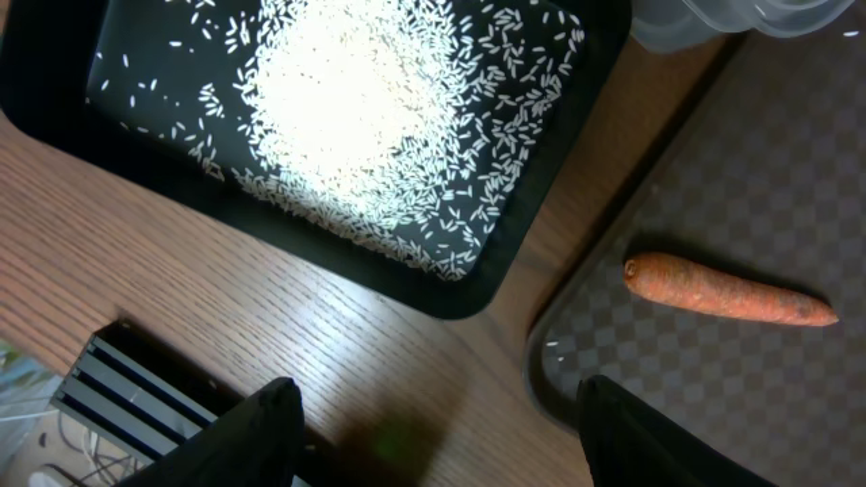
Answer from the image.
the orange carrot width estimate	21 mm
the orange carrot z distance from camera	237 mm
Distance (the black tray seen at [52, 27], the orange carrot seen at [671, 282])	350 mm
